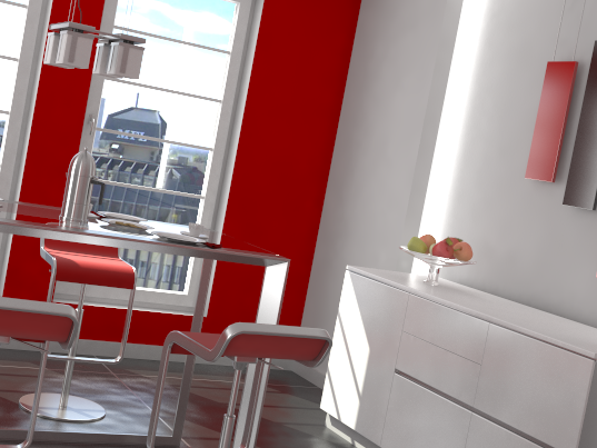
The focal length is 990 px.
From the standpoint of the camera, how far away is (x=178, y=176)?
6158mm

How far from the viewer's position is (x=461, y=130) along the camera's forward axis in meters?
5.69

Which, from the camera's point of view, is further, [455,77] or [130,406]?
[455,77]

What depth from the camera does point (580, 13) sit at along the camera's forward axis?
16.3ft

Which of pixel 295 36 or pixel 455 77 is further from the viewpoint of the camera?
pixel 295 36

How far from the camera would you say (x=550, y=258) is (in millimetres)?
4942

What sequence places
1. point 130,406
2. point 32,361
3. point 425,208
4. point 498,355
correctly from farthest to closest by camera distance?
point 425,208 > point 32,361 > point 130,406 > point 498,355

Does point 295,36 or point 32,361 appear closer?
point 32,361

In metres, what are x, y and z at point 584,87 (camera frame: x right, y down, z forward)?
(1.39, -0.67, 4.89)

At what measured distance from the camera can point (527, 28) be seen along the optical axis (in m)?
5.31

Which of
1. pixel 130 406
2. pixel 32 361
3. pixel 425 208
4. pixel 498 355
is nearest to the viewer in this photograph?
pixel 498 355

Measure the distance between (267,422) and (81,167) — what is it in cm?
205

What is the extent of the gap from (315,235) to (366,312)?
1538 millimetres

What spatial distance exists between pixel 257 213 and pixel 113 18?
1519 mm

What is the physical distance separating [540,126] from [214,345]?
2517 mm

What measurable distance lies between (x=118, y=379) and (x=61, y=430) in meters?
1.09

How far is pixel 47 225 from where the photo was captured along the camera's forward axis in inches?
135

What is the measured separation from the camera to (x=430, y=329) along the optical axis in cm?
458

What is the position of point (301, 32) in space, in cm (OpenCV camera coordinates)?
(2, -122, 628)

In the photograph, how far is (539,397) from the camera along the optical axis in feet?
12.9

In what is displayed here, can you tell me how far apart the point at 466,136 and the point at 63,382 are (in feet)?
8.55

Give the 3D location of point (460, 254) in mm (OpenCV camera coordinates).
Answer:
(813, 150, 5010)

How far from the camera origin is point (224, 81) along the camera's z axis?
621 centimetres
